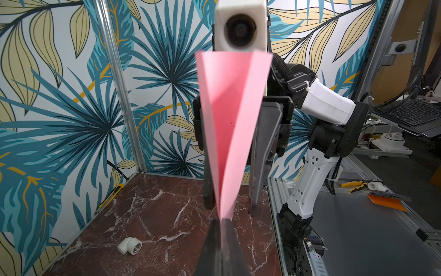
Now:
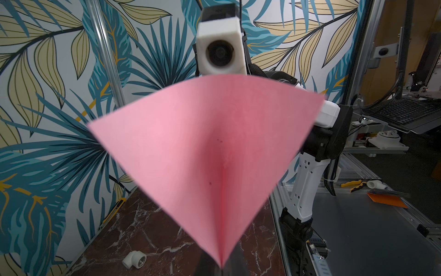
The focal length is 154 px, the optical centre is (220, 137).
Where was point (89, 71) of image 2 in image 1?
[89, 51]
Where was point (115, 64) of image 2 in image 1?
[116, 45]
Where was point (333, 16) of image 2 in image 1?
[350, 6]
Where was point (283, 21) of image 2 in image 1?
[296, 8]
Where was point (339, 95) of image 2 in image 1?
[348, 92]
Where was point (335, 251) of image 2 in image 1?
[332, 250]
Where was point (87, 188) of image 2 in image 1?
[84, 172]
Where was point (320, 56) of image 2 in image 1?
[332, 49]
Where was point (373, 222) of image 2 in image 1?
[372, 223]
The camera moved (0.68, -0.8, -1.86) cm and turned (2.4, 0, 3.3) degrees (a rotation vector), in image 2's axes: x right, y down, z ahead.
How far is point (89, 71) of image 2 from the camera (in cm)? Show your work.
Same point in image 1: (89, 51)
Lens distortion: small, but non-square pixels can throw off triangulation
Depth by eye ≈ 62.8 cm
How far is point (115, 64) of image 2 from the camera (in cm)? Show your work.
Same point in image 1: (116, 45)
Lens distortion: small, but non-square pixels can throw off triangulation
Depth by eye ≈ 71.0 cm
